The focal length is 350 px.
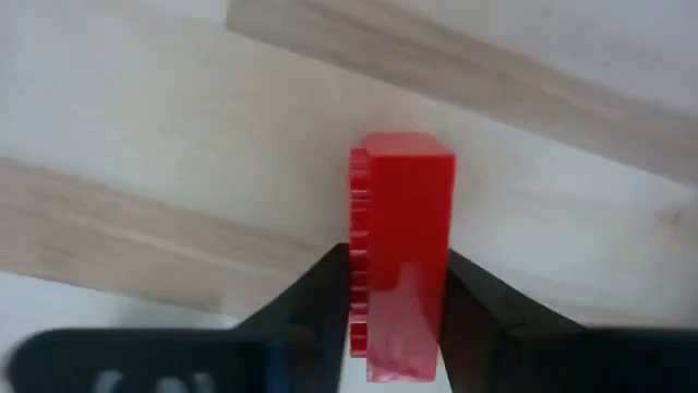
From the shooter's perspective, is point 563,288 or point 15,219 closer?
point 15,219

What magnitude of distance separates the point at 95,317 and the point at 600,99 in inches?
7.35

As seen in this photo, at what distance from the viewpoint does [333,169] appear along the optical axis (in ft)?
0.37

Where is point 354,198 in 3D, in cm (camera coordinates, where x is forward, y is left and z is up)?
(8.5, 0.0, 0.0)

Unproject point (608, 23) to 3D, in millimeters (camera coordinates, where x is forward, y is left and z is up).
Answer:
(105, -76, 52)

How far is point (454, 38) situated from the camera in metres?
0.10

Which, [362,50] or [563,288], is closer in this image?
[362,50]

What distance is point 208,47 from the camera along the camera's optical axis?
0.10m

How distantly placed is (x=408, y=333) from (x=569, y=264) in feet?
0.26

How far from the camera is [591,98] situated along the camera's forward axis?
112 millimetres

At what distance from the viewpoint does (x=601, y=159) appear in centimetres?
11.8

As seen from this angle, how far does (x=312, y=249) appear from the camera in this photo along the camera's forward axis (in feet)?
0.40

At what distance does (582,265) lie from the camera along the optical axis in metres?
0.13

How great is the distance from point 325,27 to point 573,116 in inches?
3.26

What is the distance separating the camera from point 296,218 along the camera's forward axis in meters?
0.12

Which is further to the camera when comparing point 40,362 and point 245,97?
point 245,97

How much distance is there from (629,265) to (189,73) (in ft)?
0.55
